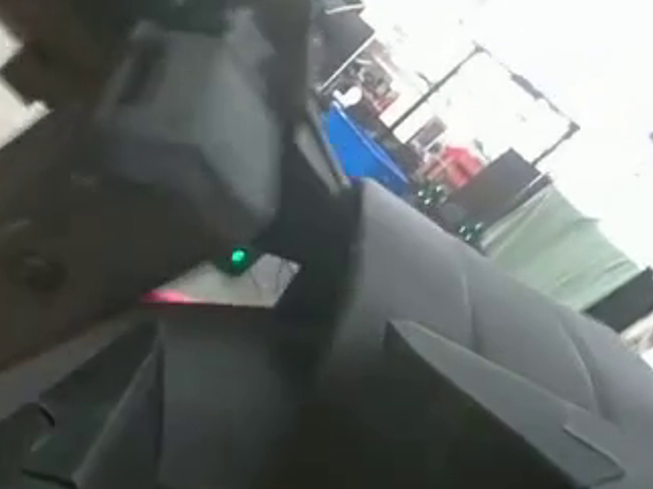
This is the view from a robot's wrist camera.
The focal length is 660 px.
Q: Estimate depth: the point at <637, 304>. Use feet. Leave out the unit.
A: 14.9
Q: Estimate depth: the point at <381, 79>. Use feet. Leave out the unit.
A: 14.4
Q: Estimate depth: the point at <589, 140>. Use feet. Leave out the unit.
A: 15.2
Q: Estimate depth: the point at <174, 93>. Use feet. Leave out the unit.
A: 0.3
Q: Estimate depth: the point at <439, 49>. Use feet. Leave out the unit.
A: 14.9
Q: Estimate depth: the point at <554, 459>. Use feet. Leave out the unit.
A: 0.2
